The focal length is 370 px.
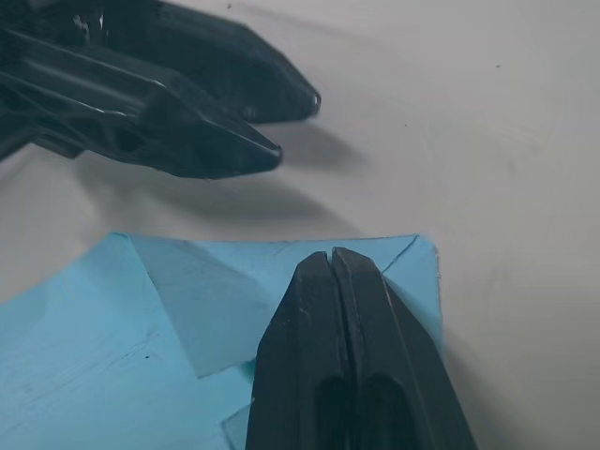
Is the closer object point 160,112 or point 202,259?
point 160,112

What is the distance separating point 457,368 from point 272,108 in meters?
0.091

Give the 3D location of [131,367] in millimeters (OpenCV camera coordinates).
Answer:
(-49, 42, 105)

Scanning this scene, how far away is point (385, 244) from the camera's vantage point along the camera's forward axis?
0.345 feet

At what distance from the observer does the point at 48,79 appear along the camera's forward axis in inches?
3.41

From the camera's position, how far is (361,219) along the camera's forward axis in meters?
0.112

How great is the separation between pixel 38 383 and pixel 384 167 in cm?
13.0

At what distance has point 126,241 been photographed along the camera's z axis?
0.417ft

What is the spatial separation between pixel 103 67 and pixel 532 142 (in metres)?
0.120

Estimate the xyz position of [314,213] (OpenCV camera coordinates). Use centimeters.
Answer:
(0.5, -0.3, 11.7)

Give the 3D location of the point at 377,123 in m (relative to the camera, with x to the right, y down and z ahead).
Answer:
(0.027, -0.035, 0.129)

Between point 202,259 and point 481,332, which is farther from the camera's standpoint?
point 202,259

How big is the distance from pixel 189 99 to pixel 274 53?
0.134ft

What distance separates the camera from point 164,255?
12.2 centimetres

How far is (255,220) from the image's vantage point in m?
0.118

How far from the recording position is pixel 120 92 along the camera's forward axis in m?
0.084

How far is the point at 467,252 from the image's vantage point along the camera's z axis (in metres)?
0.098

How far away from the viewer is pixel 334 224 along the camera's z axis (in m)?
0.113

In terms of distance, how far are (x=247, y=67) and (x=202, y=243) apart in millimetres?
57
